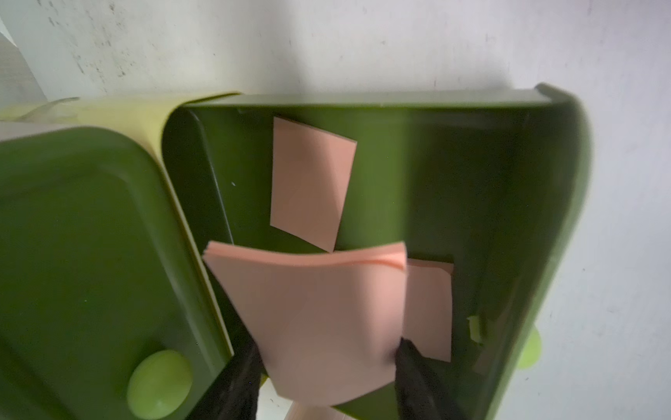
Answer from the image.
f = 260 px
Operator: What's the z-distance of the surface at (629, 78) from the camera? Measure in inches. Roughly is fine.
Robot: Its depth is about 4 inches.
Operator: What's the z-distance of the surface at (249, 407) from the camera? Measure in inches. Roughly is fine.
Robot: Its depth is about 3 inches.
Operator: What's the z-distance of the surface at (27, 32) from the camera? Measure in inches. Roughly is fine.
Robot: Its depth is about 9 inches.
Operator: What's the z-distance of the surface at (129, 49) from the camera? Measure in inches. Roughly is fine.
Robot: Its depth is about 7 inches.
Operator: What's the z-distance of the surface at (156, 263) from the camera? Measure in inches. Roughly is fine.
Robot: Its depth is about 4 inches.
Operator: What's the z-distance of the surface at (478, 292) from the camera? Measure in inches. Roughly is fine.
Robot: Its depth is about 6 inches.
